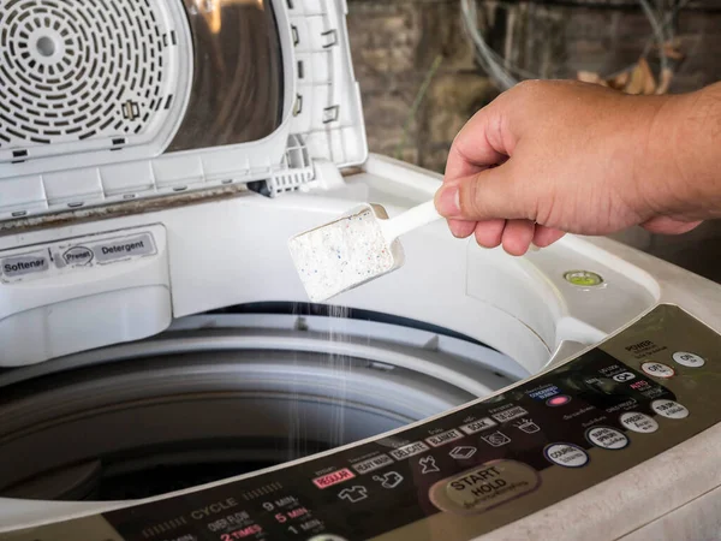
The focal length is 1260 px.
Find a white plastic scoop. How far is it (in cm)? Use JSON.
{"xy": [353, 248], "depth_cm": 67.2}
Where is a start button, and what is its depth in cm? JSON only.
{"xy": [484, 487], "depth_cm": 52.7}
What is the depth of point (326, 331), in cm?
85.4
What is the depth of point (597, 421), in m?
0.570
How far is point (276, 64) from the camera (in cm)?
82.9
